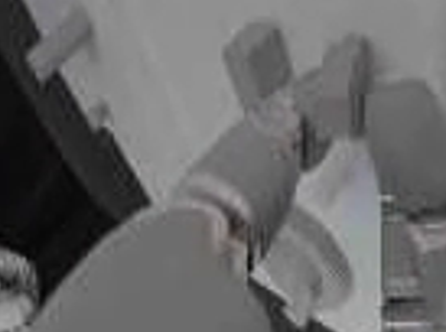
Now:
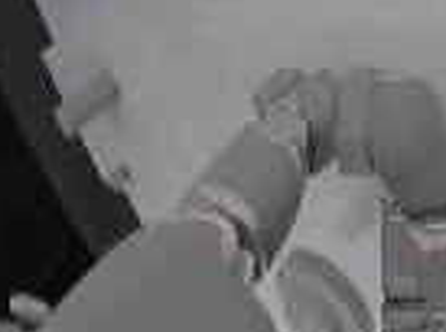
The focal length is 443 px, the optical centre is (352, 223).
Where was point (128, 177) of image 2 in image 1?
[108, 113]
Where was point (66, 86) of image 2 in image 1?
[43, 21]
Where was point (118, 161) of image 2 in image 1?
[98, 97]
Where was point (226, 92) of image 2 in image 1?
[201, 38]
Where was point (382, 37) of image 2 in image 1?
out of view
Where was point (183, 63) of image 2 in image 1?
[158, 5]
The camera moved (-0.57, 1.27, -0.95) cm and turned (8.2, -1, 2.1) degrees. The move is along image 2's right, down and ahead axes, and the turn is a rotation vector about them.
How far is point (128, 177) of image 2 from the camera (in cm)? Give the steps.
Match in image 1: (108, 113)
Lens distortion: too large to triangulate
Estimated depth: about 29.5 cm
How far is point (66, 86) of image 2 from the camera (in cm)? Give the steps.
Match in image 1: (43, 21)
Lens distortion: too large to triangulate
Estimated depth: about 27.5 cm
